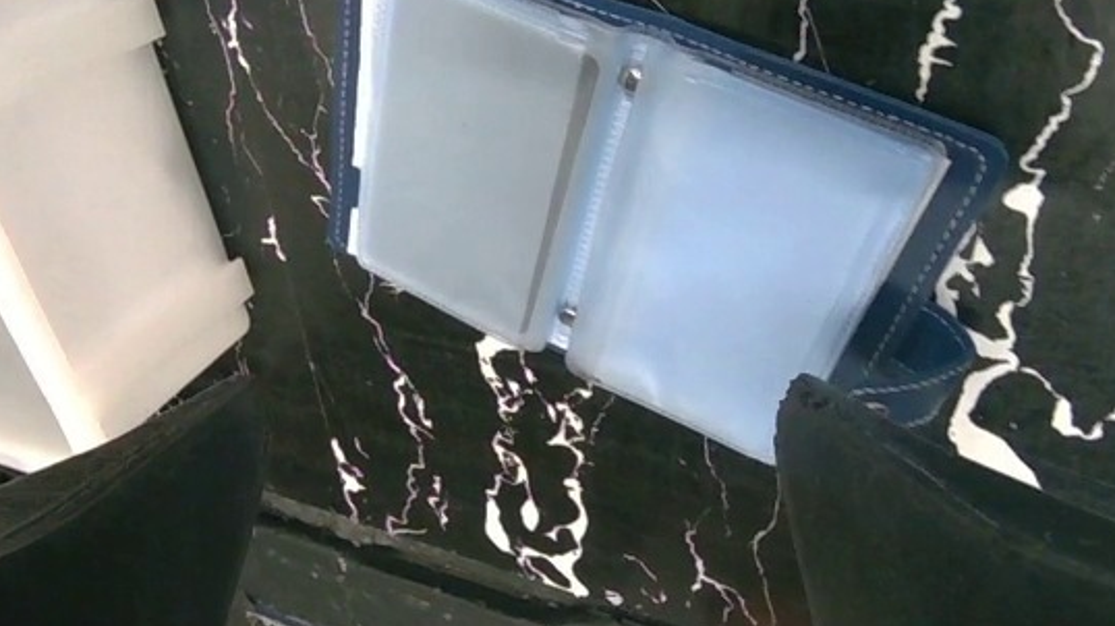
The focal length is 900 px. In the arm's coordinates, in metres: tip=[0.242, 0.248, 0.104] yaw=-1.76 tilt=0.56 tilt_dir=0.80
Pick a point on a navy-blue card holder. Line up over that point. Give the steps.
Navy-blue card holder: at (645, 218)
Going straight down, the gripper lands at: (673, 195)
Offset right in the picture ~ -0.007 m
Offset up in the picture ~ -0.008 m
Picture right, in the arm's axes = (cos(yaw), sin(yaw)) = (cos(-1.76), sin(-1.76)) = (-0.188, -0.982)
Picture up, in the arm's axes = (-sin(yaw), cos(yaw)) = (0.982, -0.188)
Move = offset right * picture right + offset up * picture up = -0.007 * (-0.188, -0.982) + (-0.008) * (0.982, -0.188) = (-0.007, 0.008) m
Goal = tip + move = (0.242, 0.248) + (-0.007, 0.008) = (0.235, 0.256) m
Distance to move = sqrt((-0.007)**2 + 0.008**2) = 0.011 m
Lined up before the move (within 0.02 m)? 0.011 < 0.02, so yes
